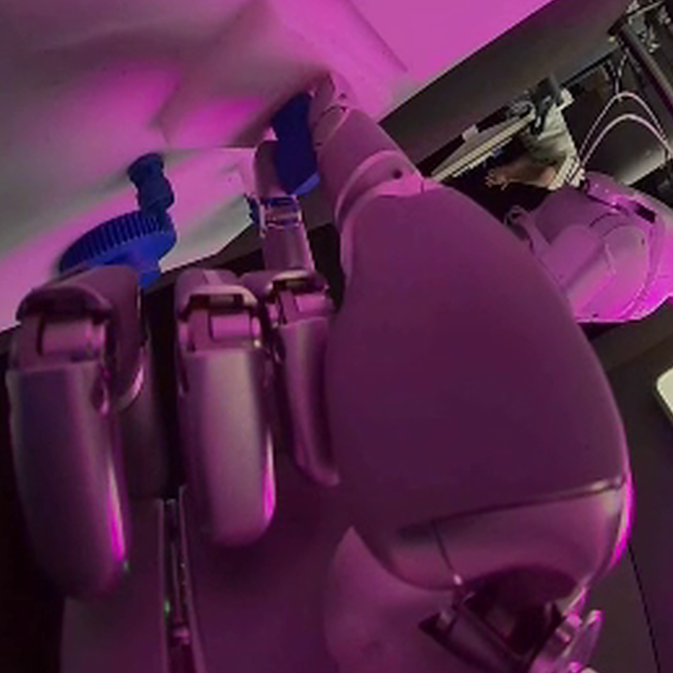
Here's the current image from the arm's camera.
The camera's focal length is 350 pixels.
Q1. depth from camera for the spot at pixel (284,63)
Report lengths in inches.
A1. 4.0 inches

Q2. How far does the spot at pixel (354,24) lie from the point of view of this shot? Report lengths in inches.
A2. 4.0 inches

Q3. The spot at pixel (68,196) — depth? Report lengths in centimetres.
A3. 10.0 centimetres

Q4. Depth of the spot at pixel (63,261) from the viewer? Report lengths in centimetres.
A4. 13.9 centimetres

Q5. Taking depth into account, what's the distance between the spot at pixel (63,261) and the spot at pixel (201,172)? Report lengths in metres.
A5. 0.077 metres

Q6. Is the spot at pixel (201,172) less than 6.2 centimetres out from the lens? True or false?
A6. false

